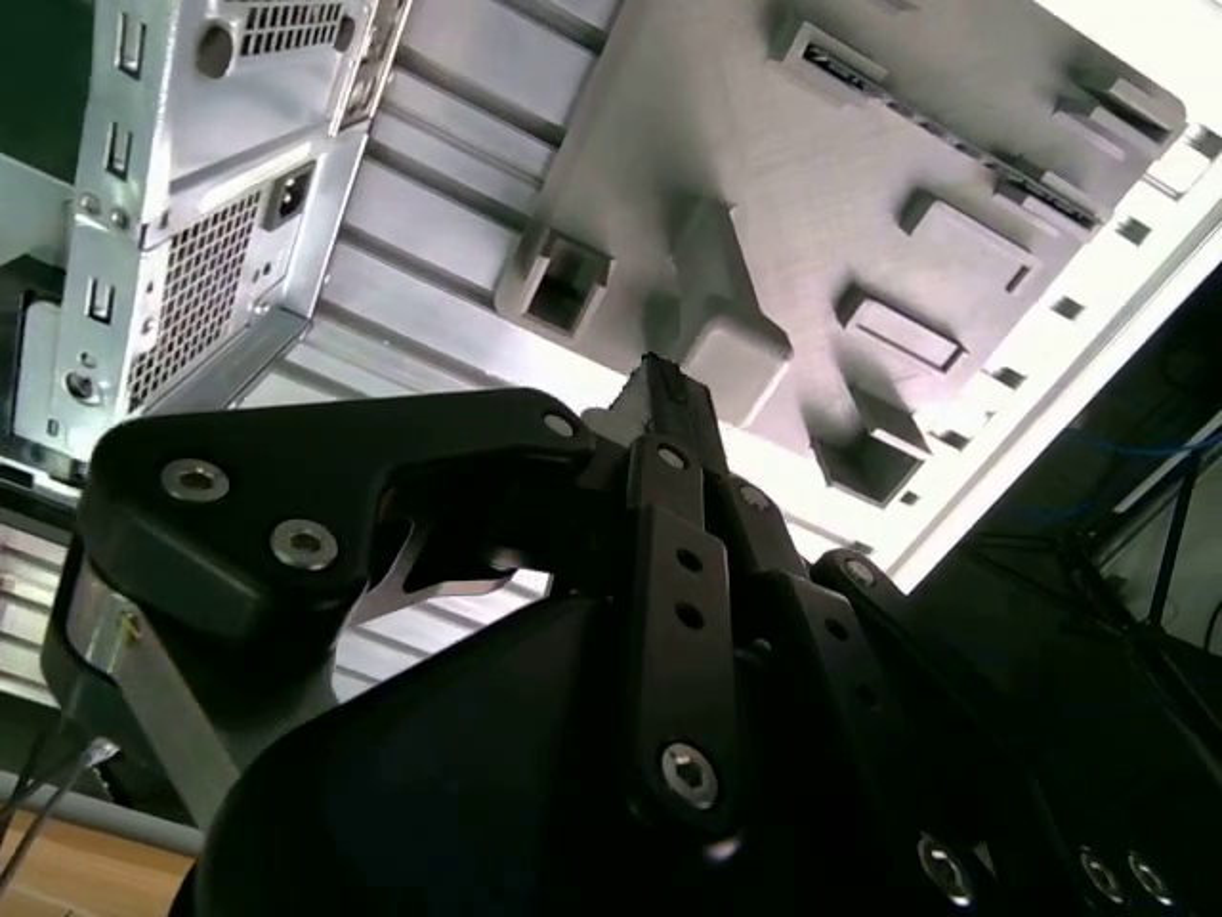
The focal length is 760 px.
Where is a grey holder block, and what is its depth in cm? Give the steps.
Location: (875, 467)
Endpoints: (840, 488), (901, 409)
Apparent size = √((901 − 840)² + (488 − 409)²) = 100 px
Actual size ≈ 4.7 cm
Distance from the camera = focal length × actual size ÷ apparent size = 760 × 4.7 ÷ 100 = 35.7 cm
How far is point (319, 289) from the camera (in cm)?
34.8
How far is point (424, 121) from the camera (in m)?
0.313
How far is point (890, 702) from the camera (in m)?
0.086
